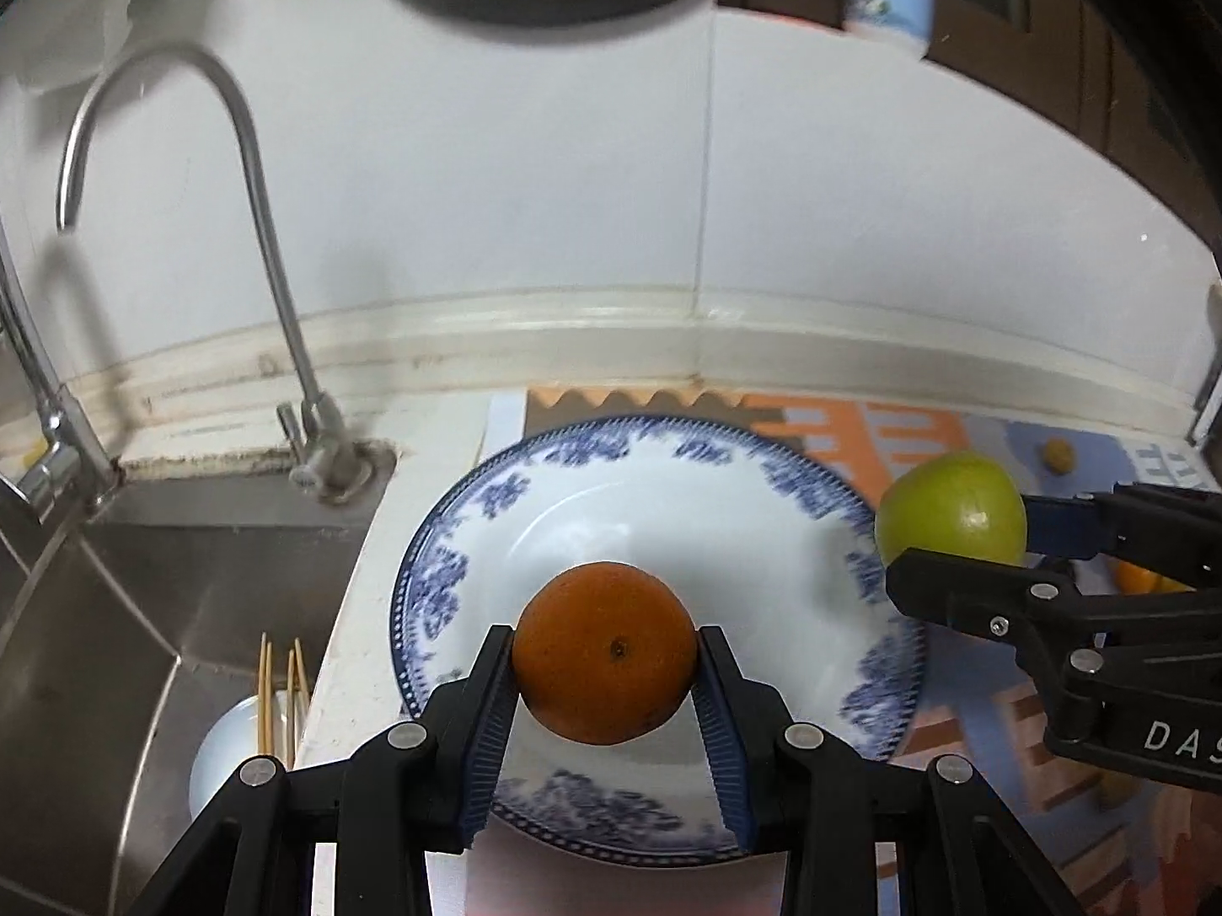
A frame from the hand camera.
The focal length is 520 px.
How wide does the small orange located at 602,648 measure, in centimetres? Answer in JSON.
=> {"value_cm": 3.8}
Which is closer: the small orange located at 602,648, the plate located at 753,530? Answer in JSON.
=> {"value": "small orange"}
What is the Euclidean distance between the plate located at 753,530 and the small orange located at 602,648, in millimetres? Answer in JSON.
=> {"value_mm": 152}
